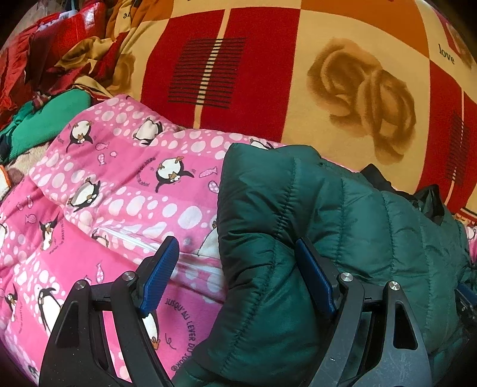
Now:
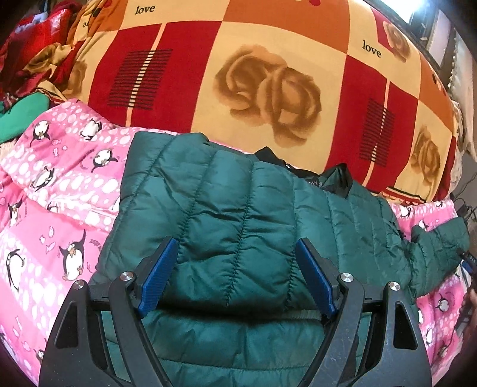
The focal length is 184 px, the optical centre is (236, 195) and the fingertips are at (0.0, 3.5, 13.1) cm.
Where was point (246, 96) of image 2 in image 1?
[346, 100]
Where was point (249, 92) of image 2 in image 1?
[348, 96]
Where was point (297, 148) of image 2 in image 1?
[396, 165]
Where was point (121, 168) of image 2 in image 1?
[202, 189]
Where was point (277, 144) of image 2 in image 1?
[378, 159]
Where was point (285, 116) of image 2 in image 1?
[385, 127]
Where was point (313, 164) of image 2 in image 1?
[408, 184]
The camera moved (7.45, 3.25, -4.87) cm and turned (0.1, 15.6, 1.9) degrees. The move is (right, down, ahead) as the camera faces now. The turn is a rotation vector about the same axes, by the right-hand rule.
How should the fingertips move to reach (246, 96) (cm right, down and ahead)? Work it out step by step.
In image 1: (346, 100)
Lens distortion: too large to triangulate
Estimated depth ≈ 28.8 cm
Right of the camera ≈ 1.8 cm
Down from the camera ≈ -17.4 cm
From the fingertips = (right, down, depth) - fingertips = (1.8, -17.4, 28.8) - (0.0, 3.5, 13.1) = (1.8, -20.9, 15.7) cm
Between the fingers? no
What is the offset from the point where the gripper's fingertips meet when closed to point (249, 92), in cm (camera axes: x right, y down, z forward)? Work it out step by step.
In image 1: (348, 96)
Lens distortion: too large to triangulate
Estimated depth ≈ 28.6 cm
Right of the camera ≈ 2.2 cm
Down from the camera ≈ -18.0 cm
From the fingertips = (right, down, depth) - fingertips = (2.2, -18.0, 28.6) - (0.0, 3.5, 13.1) = (2.2, -21.5, 15.5) cm
Between the fingers? no
